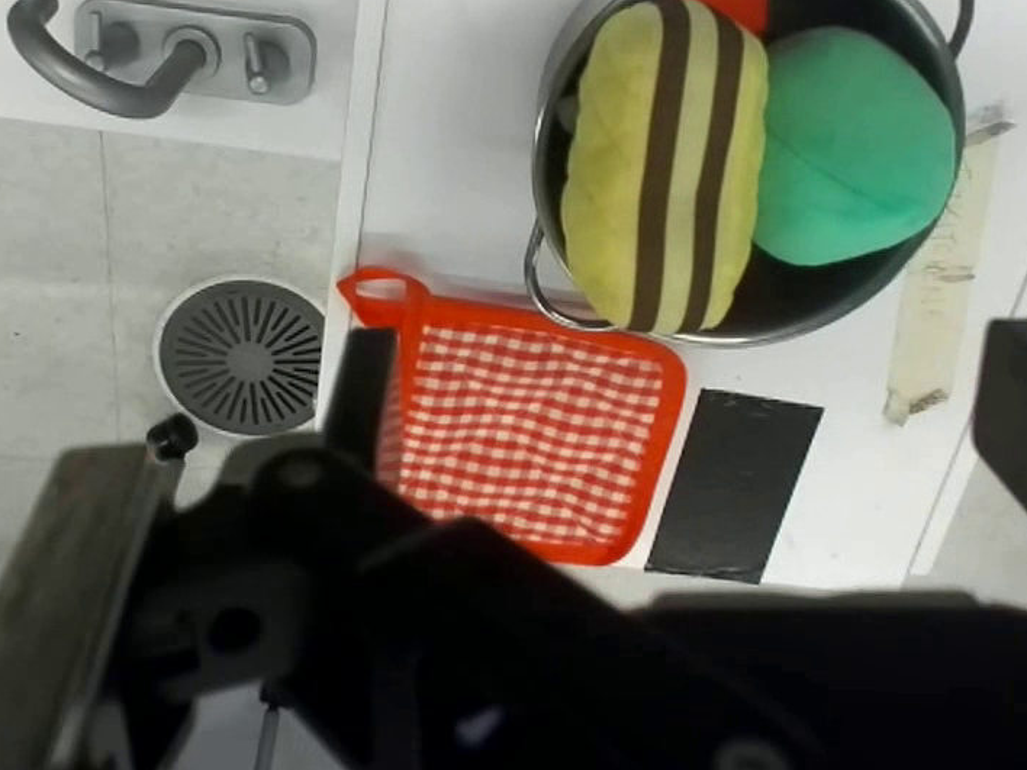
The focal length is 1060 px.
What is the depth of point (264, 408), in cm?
133.1
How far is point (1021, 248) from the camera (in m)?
0.370
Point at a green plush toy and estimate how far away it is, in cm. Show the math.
Pixel: (860, 125)
Edges: (851, 257), (868, 36)
Apparent size = √((868 − 851)² + (257 − 36)²) = 222 px
Physical size ≈ 6.2 cm
Distance from the camera = focal length × physical size / apparent size = 1060 × 6.2 / 222 = 29.6 cm
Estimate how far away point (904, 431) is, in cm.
39.9
